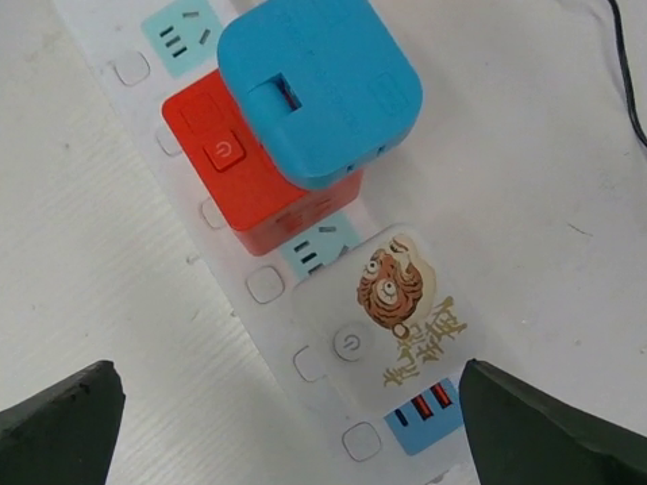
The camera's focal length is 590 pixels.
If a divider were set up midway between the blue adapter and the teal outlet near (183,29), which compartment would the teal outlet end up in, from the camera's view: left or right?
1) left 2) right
1) left
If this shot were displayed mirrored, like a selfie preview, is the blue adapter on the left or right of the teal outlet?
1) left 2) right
1) left
